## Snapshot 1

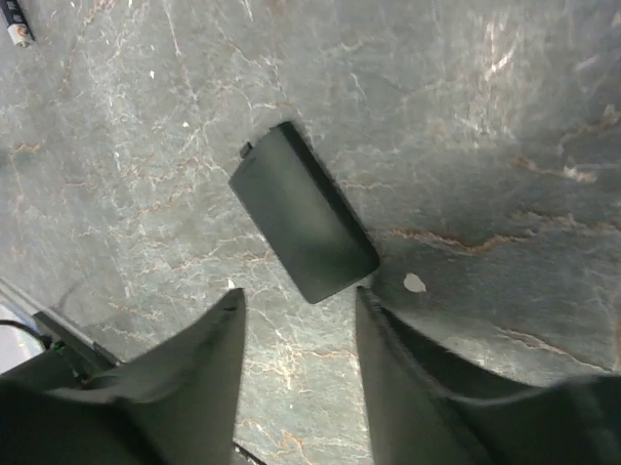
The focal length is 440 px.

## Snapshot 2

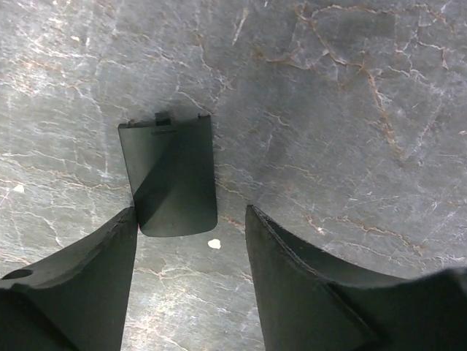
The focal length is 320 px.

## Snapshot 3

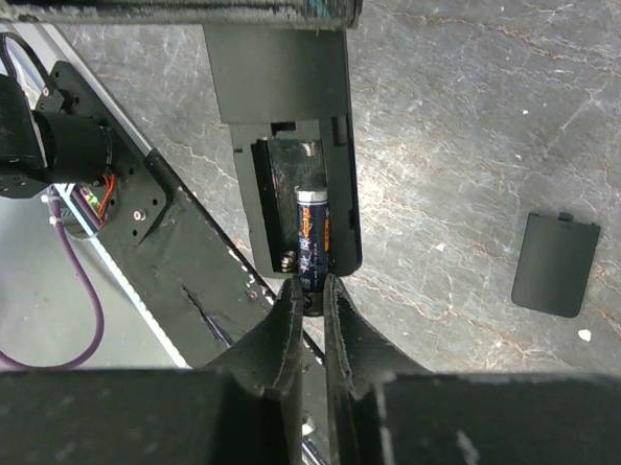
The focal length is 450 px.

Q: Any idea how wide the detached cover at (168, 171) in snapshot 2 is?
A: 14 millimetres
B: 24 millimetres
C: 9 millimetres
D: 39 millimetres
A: D: 39 millimetres
